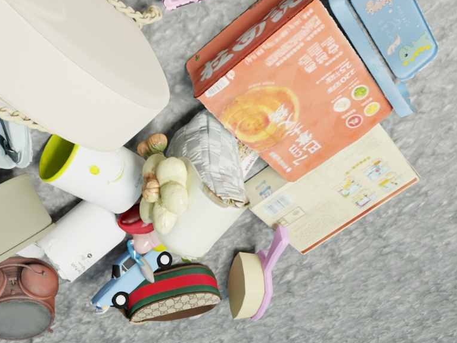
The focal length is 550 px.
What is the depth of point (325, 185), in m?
0.76
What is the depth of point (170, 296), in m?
0.87
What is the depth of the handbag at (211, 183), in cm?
64.6
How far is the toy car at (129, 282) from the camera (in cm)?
78.3
